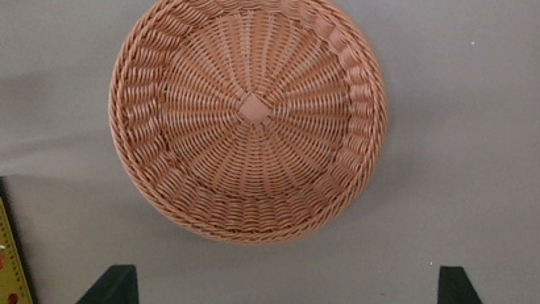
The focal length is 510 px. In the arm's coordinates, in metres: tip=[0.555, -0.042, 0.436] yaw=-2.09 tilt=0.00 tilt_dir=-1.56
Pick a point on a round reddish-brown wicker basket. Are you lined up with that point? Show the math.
Round reddish-brown wicker basket: at (249, 90)
Going straight down, the gripper lands at: (315, 96)
Gap right in the picture ≈ -0.075 m
Gap up in the picture ≈ 0.008 m
Picture right, in the arm's axes = (cos(yaw), sin(yaw)) = (cos(-2.09), sin(-2.09)) = (-0.496, -0.868)
Picture up, in the arm's axes = (-sin(yaw), cos(yaw)) = (0.868, -0.496)
Move = gap right · picture right + gap up · picture up = -0.075 · (-0.496, -0.868) + 0.008 · (0.868, -0.496) = (0.044, 0.061) m
Target = tip + move = (0.555, -0.042) + (0.044, 0.061) = (0.599, 0.019) m
Length of the move = √(0.044² + 0.061²) = 0.075 m
Lined up (within 0.02 m)? 0.075 ≥ 0.02, so no
